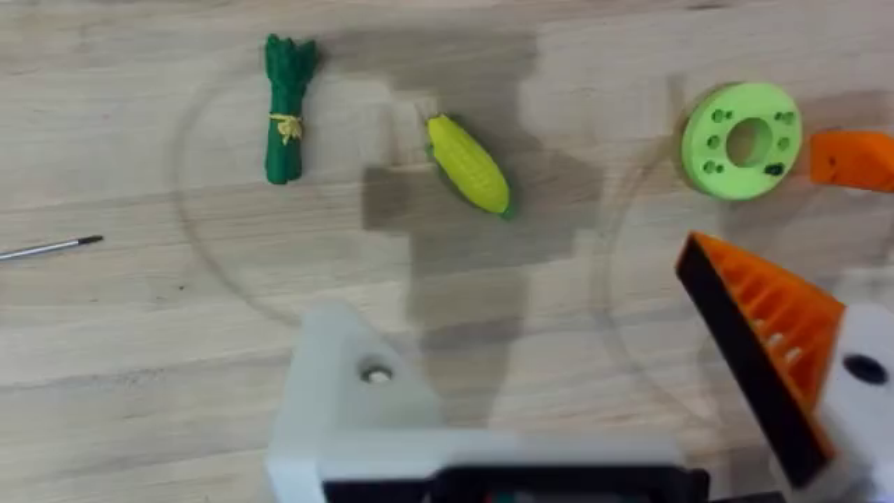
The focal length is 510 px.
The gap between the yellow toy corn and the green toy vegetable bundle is 8.9 centimeters.
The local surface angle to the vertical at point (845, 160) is 7°.
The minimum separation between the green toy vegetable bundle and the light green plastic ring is 28.6 centimeters.
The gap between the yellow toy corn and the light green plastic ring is 14.4 centimeters.
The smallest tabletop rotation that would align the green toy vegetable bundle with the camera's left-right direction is 86°.
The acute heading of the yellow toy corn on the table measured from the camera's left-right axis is 45°.
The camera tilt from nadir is 10°.
